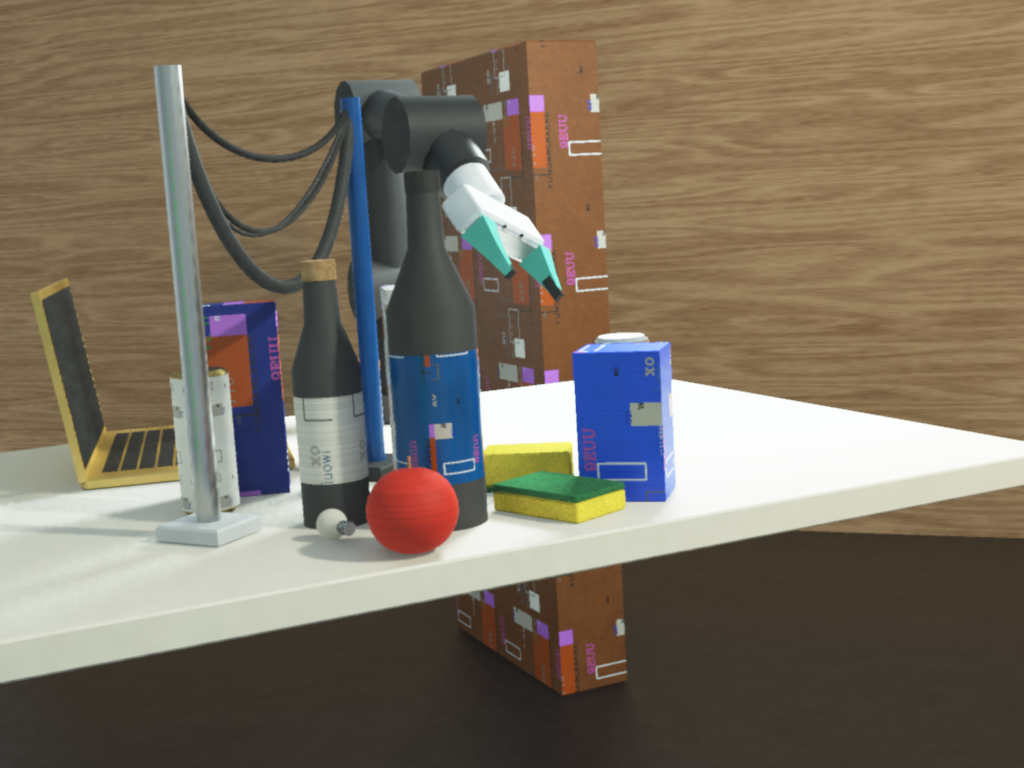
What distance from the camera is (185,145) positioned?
110.1 centimetres

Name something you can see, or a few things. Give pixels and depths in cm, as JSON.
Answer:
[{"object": "bulb", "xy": [334, 524], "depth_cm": 110.1}]

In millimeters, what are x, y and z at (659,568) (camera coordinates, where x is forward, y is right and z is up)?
(4232, 469, -586)

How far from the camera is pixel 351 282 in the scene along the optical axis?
5.625 feet

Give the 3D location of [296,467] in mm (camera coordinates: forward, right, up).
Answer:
(1443, -233, -90)

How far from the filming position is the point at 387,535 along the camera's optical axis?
1.030 meters

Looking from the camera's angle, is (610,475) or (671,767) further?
(671,767)

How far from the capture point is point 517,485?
1171mm

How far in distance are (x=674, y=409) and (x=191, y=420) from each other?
2.393 ft

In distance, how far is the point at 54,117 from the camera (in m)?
5.434

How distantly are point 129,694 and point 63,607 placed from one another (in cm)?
257.9

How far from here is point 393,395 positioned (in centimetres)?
112.7

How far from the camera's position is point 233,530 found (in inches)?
44.32

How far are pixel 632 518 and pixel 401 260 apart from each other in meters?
0.664

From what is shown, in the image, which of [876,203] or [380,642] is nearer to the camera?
[380,642]

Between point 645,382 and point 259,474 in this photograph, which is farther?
point 259,474

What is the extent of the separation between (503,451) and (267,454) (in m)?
0.235

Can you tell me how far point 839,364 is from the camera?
446.1 centimetres
